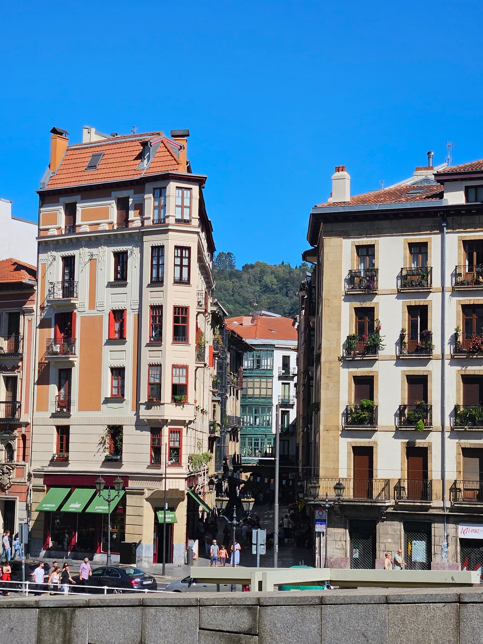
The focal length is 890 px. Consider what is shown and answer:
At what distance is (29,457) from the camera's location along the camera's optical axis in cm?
5188

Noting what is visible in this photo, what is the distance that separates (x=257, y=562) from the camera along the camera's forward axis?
36000mm

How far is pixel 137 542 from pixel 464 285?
21.6 m

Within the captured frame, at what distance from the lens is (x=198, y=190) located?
50.7 m

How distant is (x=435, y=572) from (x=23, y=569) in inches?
868

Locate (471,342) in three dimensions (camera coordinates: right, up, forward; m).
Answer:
(11.08, -0.97, 42.91)

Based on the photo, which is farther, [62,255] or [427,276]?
[62,255]

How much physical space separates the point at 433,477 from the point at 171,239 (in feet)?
62.6

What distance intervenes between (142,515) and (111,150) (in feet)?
71.8

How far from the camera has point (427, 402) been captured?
43.0 meters

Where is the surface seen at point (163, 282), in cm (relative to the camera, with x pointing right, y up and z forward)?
(-433, 221, 4928)

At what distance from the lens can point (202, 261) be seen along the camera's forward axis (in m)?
57.5

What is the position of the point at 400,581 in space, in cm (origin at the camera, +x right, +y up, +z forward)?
(274, -448, 1534)

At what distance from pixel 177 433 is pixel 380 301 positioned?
13.4 m

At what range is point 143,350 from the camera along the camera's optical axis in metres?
49.2

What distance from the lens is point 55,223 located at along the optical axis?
53.0 metres

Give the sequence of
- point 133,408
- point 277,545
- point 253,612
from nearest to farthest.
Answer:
point 253,612, point 277,545, point 133,408

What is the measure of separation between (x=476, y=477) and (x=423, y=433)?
10.4 ft

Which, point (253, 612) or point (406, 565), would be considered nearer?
point (253, 612)

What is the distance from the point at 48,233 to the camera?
5319cm

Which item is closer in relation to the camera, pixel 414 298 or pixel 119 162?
pixel 414 298

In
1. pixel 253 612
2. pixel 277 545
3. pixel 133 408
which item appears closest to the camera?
pixel 253 612

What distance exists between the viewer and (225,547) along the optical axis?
173ft
